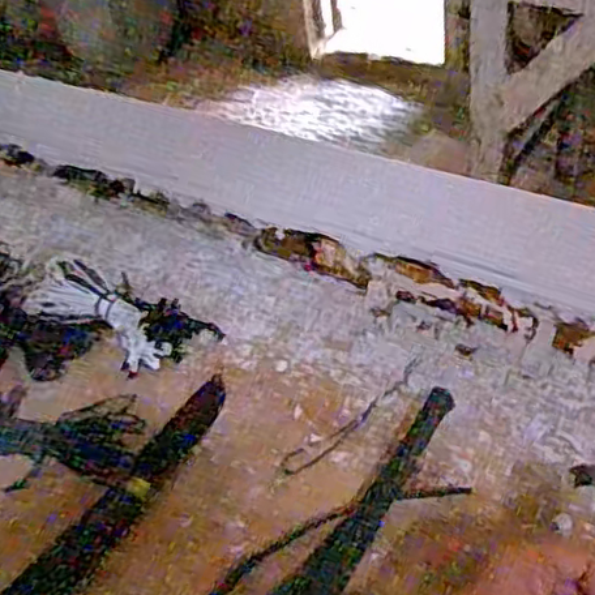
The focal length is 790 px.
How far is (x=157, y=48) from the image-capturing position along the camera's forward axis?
9.245 ft

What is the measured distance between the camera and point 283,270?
27.77 inches

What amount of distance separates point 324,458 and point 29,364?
245 mm

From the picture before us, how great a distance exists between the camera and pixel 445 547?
47.6 cm

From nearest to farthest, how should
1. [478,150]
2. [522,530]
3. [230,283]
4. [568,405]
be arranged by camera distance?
1. [522,530]
2. [568,405]
3. [230,283]
4. [478,150]

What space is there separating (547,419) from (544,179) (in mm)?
1083

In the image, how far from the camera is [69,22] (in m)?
2.744

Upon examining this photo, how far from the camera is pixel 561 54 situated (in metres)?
1.381

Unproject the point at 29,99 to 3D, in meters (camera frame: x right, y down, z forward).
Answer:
(-0.295, -0.219, 0.910)

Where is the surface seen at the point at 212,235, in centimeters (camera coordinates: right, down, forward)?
(-7.9, -5.8, 76.0)

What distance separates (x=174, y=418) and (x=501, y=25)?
111.6 centimetres

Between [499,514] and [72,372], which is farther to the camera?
[72,372]

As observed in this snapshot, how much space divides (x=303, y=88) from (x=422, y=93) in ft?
1.324

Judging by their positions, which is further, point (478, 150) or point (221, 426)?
point (478, 150)

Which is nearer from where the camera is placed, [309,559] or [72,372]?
[309,559]

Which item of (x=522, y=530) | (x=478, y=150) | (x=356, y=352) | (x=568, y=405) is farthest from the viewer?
(x=478, y=150)

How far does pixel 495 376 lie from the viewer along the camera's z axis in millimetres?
587

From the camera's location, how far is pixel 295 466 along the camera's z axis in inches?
21.56

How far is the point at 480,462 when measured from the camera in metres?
0.530

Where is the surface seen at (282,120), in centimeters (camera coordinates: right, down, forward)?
(-4.3, -56.1, 253.1)

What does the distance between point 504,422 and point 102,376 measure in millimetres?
307

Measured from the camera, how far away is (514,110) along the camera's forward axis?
1488 mm

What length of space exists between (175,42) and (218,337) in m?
2.384
